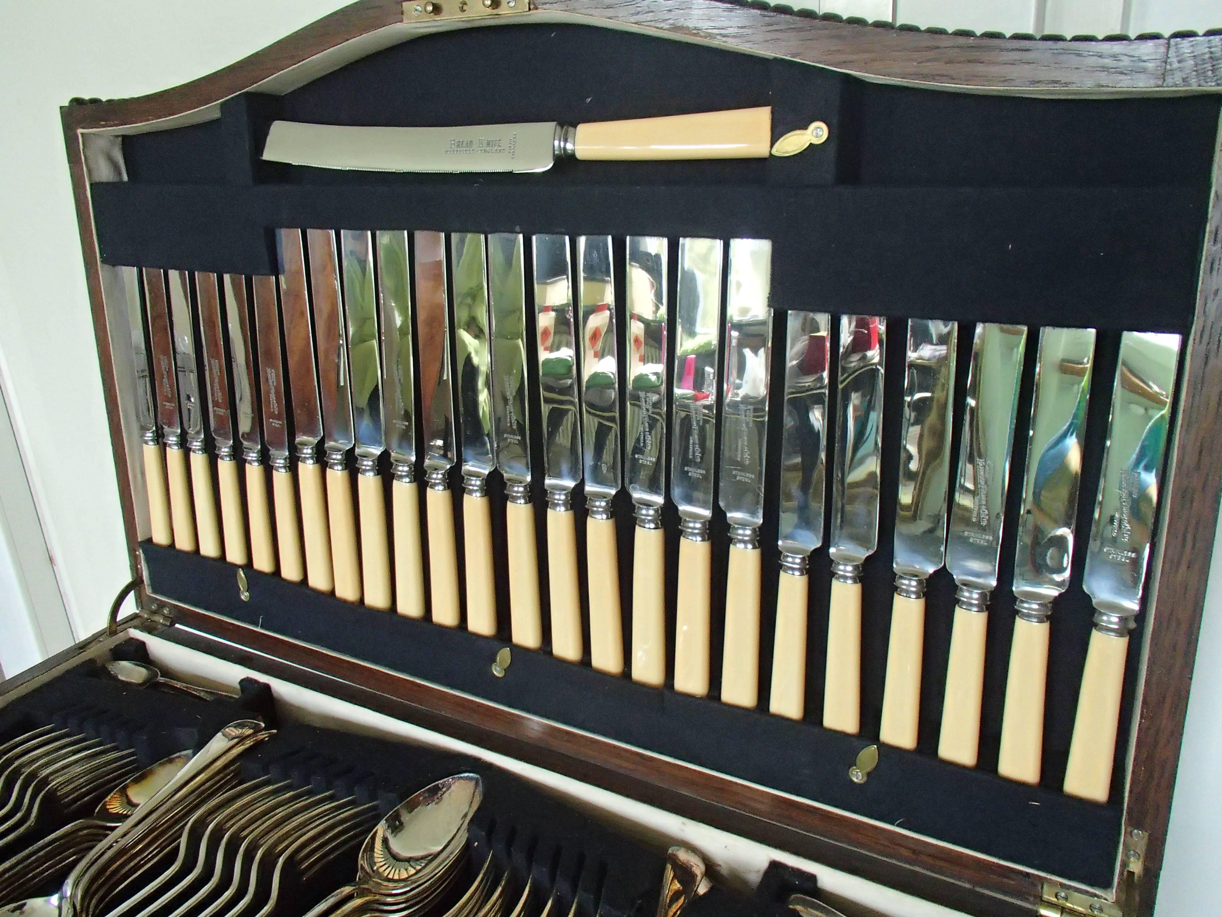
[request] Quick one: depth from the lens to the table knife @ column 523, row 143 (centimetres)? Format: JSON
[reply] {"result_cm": 61.4}
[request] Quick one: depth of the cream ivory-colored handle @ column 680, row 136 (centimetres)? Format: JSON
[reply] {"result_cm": 57.2}
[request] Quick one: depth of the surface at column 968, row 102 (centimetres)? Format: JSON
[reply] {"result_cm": 52.9}
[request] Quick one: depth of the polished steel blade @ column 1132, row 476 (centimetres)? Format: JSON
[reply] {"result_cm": 52.8}
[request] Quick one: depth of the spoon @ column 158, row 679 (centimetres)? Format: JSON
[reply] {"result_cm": 86.2}
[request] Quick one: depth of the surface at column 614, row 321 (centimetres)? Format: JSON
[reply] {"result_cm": 62.4}
